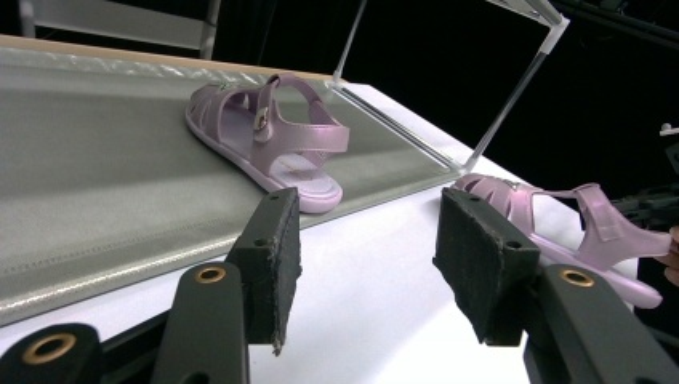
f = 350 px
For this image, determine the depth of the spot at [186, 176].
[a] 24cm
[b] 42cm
a
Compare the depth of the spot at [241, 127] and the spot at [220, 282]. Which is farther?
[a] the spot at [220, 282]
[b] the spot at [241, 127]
b
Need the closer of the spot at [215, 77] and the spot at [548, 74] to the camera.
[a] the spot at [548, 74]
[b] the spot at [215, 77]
b
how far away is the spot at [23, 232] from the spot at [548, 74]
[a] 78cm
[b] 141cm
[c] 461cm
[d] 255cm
b
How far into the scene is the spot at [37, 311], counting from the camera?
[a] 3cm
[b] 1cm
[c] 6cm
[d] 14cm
d
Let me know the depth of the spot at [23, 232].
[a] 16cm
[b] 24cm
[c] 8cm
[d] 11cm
a
